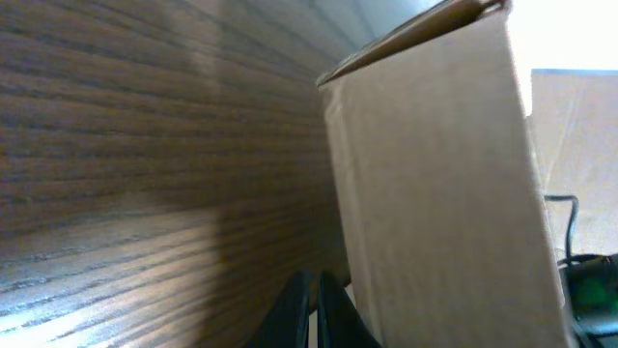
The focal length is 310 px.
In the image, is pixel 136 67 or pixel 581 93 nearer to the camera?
pixel 136 67

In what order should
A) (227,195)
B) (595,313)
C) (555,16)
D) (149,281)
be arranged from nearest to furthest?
1. (149,281)
2. (227,195)
3. (595,313)
4. (555,16)

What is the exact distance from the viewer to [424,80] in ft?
0.26

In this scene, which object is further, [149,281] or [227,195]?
[227,195]

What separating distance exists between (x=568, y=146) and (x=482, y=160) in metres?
0.82

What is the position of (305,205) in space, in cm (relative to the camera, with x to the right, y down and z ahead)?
(-0.3, 1.7, 17.3)

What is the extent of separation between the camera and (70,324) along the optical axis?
3.33 inches

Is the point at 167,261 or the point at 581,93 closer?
the point at 167,261

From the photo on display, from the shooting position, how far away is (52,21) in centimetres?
6.9

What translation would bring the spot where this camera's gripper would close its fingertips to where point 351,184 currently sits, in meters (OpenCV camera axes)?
(0.013, -0.031, 0.001)

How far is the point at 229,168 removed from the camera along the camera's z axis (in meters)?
0.12

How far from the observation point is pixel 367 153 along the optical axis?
0.09 m

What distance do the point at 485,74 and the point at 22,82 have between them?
0.10 meters

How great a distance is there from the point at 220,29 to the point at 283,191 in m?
0.08

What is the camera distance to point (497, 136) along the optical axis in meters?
0.07

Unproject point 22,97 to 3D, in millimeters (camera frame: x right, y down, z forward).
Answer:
(-63, -17, 67)

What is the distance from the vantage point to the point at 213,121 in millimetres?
111

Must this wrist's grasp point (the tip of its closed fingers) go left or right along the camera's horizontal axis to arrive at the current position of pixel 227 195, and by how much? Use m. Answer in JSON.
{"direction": "left", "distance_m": 0.032}

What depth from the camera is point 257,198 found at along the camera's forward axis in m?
0.14

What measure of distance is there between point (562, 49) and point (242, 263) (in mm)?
734

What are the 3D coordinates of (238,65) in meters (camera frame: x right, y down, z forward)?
(-0.027, -0.040, 0.115)

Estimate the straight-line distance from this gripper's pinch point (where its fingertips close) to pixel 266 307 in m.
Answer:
0.08

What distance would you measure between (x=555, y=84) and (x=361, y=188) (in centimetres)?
81.5

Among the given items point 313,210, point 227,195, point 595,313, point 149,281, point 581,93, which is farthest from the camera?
point 581,93

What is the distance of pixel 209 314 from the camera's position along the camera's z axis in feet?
0.42

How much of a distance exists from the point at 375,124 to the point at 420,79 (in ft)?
0.05

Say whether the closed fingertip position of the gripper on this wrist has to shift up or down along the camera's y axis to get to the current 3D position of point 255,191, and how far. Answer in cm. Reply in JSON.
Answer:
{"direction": "up", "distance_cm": 2.6}
